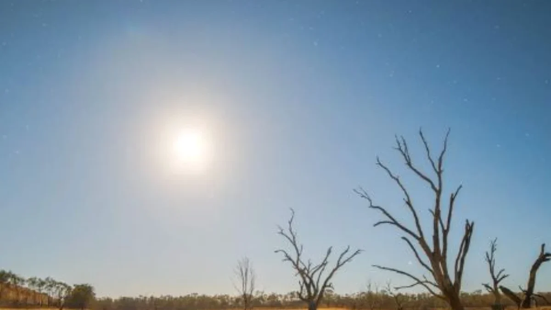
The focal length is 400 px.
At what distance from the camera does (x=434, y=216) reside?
20.5 feet

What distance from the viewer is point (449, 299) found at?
5871 millimetres

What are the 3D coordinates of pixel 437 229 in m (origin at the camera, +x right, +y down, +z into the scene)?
(2.48, 1.14, 6.13)

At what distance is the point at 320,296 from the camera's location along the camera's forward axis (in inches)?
968

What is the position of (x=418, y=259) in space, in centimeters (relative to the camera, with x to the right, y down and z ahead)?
(218, 159, 610)

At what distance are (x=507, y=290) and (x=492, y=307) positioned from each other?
11.4 meters

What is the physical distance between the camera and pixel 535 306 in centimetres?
1258

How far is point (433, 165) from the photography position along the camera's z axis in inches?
287

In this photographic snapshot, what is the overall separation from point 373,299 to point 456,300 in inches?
3056

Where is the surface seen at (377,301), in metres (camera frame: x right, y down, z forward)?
(18.29, 26.34, 72.06)

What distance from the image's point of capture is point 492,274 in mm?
18359

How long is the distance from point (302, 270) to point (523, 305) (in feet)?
49.9

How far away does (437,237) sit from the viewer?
6074 mm

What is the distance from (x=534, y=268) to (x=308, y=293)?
16287mm

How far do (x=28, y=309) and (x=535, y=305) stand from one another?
81419 mm

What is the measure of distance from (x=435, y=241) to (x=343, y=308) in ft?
253

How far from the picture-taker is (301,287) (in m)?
25.7

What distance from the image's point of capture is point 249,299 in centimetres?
4556
